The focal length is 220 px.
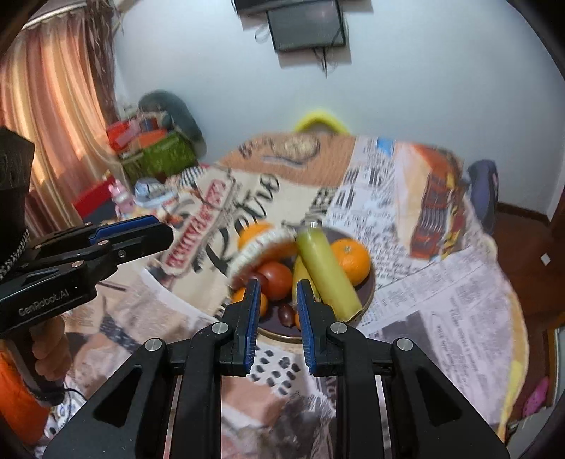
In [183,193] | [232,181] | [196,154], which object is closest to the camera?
[183,193]

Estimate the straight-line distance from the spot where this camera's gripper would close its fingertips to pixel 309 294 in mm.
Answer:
32

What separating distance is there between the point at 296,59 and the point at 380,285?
49.60 inches

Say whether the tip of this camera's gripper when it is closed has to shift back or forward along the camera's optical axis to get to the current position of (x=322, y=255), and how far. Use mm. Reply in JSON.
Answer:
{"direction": "forward", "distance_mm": 101}

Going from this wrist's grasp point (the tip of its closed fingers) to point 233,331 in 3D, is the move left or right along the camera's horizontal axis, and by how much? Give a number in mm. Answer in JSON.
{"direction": "left", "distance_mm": 18}

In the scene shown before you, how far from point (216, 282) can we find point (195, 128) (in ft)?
4.771

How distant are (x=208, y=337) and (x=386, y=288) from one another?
250 millimetres

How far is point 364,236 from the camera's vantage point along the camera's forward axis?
0.334 metres

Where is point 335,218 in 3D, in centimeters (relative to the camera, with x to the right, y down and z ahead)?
(10.5, -2.7, 37.5)

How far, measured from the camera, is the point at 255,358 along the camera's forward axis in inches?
8.53

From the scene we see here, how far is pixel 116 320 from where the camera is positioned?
261 mm

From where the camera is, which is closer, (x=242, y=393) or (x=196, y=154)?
(x=242, y=393)

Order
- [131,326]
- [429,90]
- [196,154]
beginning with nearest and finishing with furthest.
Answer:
[131,326] → [429,90] → [196,154]

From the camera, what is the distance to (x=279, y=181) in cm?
48.1

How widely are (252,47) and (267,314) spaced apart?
4.618 feet

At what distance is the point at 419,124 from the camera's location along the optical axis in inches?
37.05

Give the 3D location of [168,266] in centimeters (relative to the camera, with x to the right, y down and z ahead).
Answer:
(-18.8, 5.7, 34.4)

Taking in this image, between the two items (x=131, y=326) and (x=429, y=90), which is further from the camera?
(x=429, y=90)

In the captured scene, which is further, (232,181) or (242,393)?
(232,181)

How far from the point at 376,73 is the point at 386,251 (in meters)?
1.116

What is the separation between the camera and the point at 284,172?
1.636ft

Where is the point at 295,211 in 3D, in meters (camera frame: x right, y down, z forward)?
(0.036, -0.043, 0.417)

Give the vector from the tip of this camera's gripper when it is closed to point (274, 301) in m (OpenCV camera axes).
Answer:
(-0.003, 0.049, 0.139)

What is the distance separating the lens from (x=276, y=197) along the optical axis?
1.475 ft

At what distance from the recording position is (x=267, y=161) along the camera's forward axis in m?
0.527

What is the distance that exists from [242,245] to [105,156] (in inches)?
66.37

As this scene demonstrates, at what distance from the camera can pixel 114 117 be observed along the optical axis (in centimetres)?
135.0
